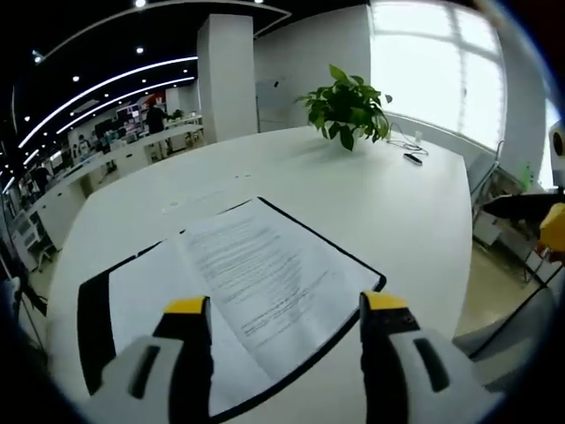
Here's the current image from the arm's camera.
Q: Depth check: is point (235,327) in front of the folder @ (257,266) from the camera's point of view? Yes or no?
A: yes
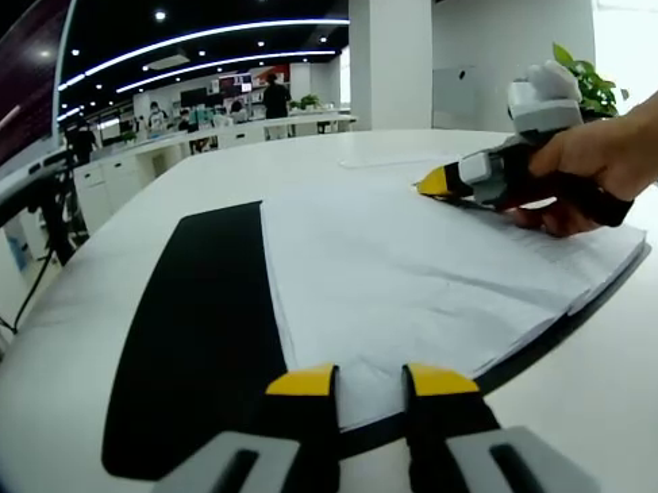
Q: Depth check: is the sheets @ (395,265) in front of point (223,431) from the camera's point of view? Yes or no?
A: no
